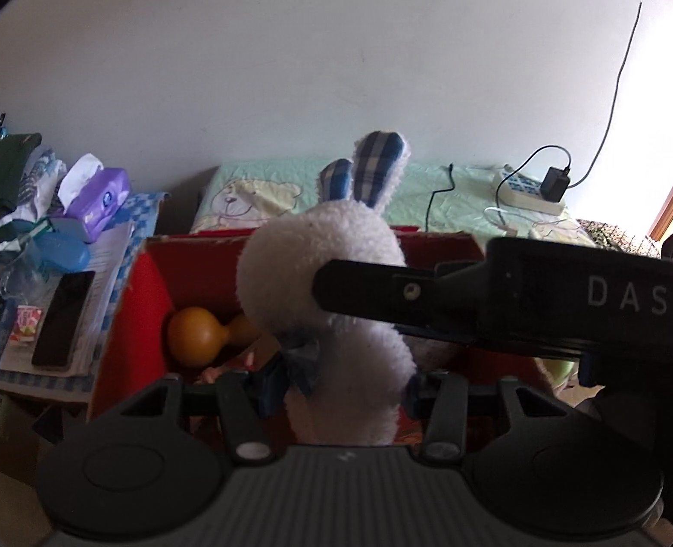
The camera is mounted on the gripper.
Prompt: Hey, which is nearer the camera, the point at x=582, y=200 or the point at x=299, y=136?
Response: the point at x=299, y=136

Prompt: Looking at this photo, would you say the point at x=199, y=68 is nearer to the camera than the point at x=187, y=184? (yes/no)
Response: yes

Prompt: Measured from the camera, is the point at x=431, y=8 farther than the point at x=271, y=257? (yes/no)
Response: yes

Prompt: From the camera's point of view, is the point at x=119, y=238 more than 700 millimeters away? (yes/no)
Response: no

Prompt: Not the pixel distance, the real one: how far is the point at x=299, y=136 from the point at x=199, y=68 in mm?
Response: ~241 millimeters

